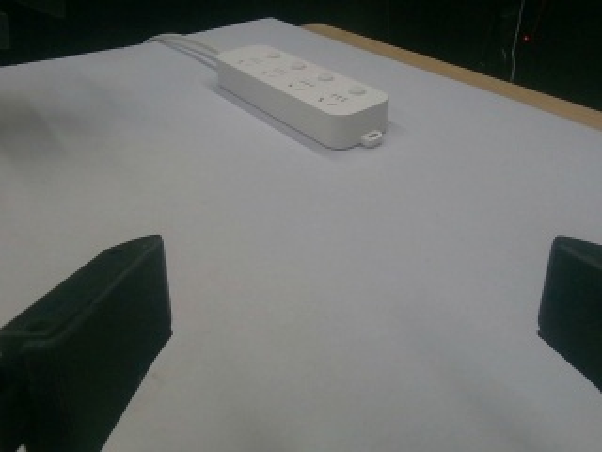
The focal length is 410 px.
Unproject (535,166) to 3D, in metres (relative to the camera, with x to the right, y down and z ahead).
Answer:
(0.189, -0.048, 0.324)

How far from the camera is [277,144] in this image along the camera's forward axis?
0.349 m

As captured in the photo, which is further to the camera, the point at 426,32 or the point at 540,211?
the point at 426,32

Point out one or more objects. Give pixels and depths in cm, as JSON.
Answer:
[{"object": "power strip", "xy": [305, 91], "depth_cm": 35.7}]

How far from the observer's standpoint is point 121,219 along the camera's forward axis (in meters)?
0.270

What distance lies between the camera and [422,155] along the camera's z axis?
33.6 centimetres

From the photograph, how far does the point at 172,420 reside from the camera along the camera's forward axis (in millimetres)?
169

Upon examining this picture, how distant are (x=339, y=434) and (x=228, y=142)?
0.256m

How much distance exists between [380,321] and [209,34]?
54.6cm

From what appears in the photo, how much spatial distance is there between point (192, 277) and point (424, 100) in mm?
313

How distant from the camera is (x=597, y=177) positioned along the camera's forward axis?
311 millimetres

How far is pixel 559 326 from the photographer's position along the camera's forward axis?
0.088 metres

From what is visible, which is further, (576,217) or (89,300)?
(576,217)

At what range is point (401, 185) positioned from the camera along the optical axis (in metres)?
0.302

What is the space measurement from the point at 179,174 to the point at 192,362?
0.164 m

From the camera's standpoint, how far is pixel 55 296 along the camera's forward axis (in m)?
0.066

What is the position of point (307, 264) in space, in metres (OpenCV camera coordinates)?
(0.004, 0.023, 0.239)

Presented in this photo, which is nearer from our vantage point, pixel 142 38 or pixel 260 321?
pixel 260 321
